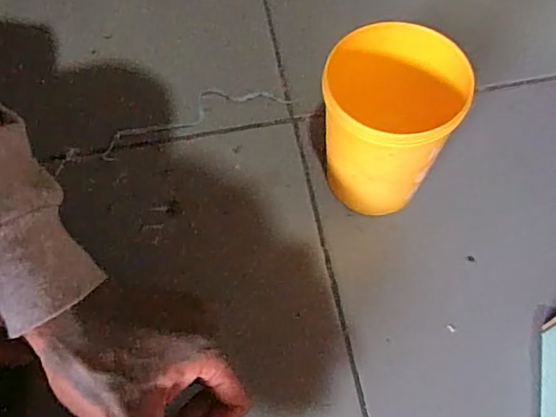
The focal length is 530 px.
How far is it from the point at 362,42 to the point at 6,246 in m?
0.238

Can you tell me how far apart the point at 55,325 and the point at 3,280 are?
3.3cm

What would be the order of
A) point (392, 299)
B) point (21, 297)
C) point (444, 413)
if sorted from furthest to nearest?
point (392, 299) → point (444, 413) → point (21, 297)

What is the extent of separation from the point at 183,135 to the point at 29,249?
0.687ft

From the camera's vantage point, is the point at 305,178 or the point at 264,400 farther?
the point at 305,178

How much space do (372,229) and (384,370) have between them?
0.103 meters

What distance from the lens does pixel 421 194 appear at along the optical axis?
0.407m

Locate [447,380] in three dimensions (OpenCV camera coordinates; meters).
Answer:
(0.115, 0.117, 0.360)

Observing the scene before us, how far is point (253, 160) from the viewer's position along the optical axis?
440 mm

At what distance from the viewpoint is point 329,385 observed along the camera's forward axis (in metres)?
0.365

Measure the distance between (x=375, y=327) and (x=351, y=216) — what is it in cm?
8.6

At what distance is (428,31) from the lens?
326 mm

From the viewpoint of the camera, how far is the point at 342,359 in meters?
0.374

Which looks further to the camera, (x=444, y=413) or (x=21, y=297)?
(x=444, y=413)

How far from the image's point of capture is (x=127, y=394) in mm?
265

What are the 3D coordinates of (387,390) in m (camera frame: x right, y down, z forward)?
(0.075, 0.125, 0.365)

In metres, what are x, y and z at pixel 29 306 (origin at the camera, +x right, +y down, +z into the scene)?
(-0.122, 0.048, 0.260)

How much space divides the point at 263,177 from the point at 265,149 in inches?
1.03

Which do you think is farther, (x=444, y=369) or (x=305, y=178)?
(x=305, y=178)

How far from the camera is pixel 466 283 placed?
0.386 meters

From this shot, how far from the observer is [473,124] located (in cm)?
43.8

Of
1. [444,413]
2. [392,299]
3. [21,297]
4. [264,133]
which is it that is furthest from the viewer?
[264,133]

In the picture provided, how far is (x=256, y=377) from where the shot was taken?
36.6 centimetres
